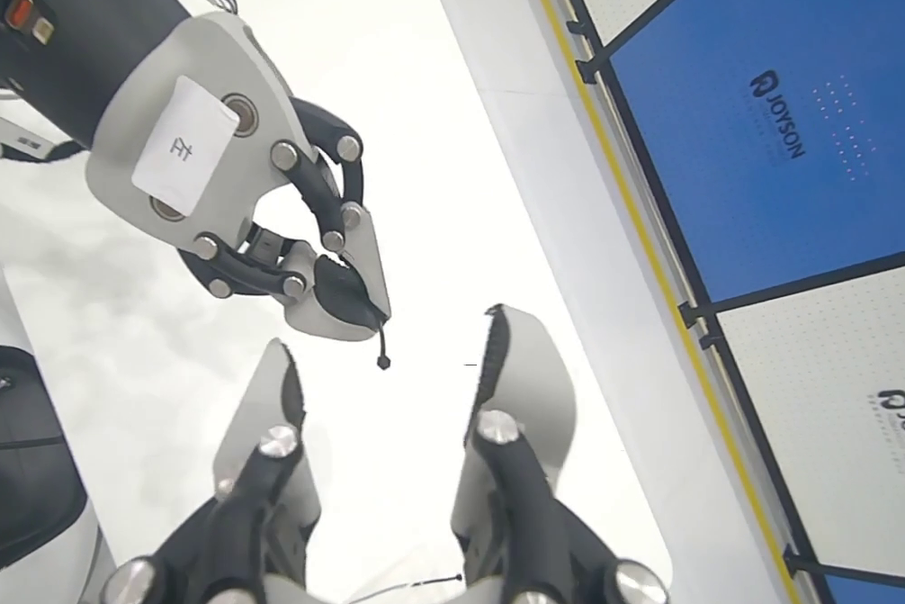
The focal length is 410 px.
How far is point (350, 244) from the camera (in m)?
0.16
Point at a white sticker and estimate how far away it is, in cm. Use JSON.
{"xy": [192, 132], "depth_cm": 12.6}
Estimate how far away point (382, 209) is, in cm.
45.3
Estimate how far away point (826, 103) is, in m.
1.56
